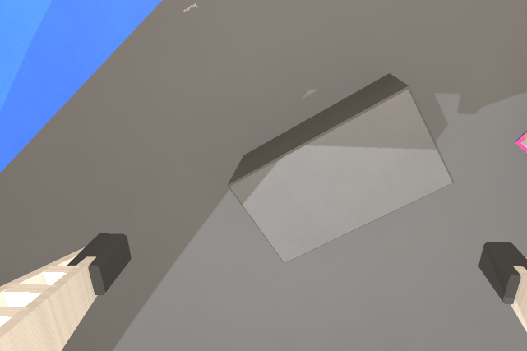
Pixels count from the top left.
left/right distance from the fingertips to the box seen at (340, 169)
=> right by 0.013 m
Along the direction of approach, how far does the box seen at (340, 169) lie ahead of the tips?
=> roughly 0.038 m
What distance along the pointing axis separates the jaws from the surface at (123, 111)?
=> roughly 0.075 m
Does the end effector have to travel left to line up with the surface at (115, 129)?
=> yep
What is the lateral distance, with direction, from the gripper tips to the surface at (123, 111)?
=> left by 0.085 m
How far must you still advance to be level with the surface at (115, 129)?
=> roughly 0.075 m
